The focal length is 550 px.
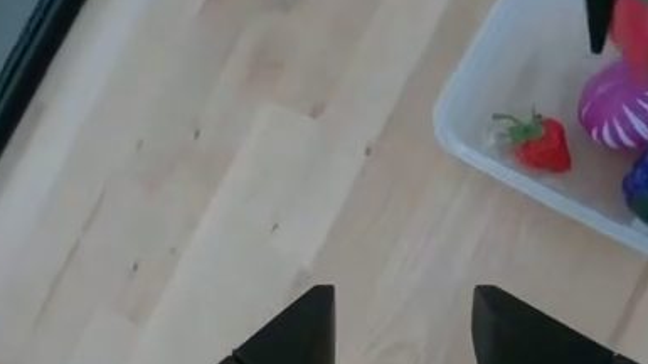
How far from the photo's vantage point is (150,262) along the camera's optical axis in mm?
415

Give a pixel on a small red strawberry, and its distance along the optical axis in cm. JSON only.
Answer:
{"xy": [537, 142], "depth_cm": 31.6}

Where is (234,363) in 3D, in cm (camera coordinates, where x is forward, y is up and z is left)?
(7.1, -2.4, 1.2)

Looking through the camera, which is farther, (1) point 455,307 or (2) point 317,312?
(1) point 455,307

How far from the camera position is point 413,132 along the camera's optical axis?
0.372m

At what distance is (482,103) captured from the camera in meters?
0.361

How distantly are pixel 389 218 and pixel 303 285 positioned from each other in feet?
0.245

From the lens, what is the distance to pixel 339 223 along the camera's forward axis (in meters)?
0.374

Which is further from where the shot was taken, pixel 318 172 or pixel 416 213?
pixel 318 172

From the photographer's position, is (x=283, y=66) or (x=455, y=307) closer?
(x=455, y=307)

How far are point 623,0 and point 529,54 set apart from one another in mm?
186

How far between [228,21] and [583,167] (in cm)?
28.7

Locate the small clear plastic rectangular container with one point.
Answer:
[488,113]

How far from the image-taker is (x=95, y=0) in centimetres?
49.3

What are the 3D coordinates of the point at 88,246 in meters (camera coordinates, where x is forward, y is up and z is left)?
(0.437, -0.052, 0.185)

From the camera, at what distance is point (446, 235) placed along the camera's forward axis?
34.8cm

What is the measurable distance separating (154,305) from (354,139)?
0.629ft

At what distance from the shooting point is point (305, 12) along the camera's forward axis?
0.422 metres

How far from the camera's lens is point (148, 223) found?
42.4cm
